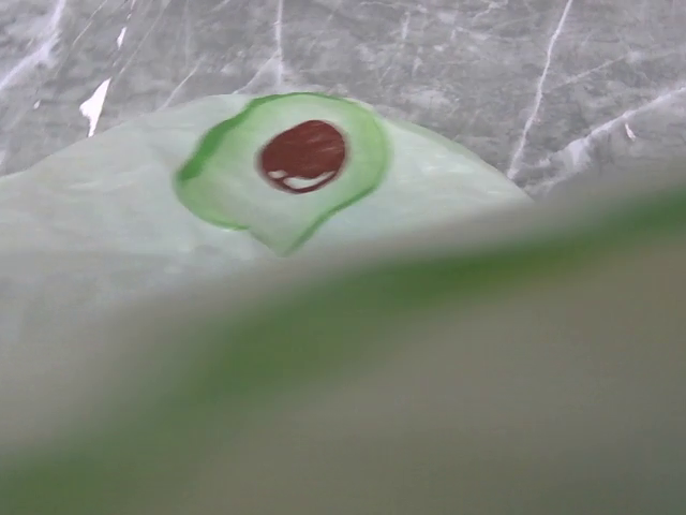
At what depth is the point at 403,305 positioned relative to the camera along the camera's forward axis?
7.90 inches

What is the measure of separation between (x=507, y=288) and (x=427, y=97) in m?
0.101

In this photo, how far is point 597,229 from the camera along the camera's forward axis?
20.9 centimetres

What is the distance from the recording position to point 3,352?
199mm

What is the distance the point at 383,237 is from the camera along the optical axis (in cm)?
20.8

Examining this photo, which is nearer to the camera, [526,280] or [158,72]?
[526,280]

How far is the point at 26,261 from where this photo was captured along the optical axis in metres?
0.207

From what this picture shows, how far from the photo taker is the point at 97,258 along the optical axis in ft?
0.679

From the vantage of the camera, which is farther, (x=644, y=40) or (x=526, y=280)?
(x=644, y=40)

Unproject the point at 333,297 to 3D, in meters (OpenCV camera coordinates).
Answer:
(-0.004, 0.017, 0.201)

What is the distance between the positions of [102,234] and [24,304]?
0.042 metres

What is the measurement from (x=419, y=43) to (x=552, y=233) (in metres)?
0.116

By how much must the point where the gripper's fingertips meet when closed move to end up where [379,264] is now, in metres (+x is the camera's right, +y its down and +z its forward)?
(0.011, -0.015, 0.056)

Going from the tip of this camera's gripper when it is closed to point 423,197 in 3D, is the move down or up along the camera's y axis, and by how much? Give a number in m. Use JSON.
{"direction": "up", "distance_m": 0.045}

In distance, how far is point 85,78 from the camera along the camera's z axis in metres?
0.231

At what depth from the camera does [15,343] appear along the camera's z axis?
7.88 inches

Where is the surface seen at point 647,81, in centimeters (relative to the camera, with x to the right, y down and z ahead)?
(15.8, -9.1, 22.7)

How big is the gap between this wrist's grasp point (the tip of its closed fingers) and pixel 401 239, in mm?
68

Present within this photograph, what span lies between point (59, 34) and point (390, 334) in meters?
0.217

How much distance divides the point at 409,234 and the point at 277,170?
0.220 feet

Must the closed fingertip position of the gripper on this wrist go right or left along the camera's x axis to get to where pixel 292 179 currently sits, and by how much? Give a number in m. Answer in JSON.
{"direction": "left", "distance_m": 0.028}

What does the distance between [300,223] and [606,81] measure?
0.564 ft

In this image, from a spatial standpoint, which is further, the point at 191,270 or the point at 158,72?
the point at 158,72

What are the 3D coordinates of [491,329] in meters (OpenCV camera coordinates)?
(0.064, 0.031, 0.197)

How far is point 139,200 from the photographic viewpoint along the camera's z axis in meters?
0.212
